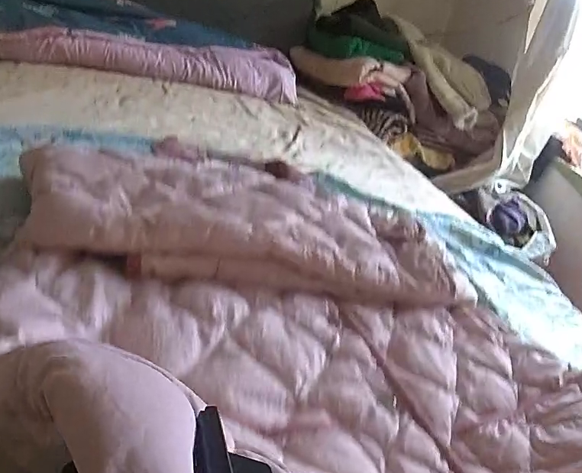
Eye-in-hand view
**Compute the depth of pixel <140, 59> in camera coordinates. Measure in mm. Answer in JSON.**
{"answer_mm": 1213}

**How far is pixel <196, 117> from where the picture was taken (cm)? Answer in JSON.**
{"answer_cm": 98}

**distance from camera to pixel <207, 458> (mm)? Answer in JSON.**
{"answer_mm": 83}

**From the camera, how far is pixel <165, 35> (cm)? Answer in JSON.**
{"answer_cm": 131}

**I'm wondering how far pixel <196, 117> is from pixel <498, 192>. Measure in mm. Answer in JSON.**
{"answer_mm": 1431}

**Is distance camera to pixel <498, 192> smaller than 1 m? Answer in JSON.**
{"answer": false}

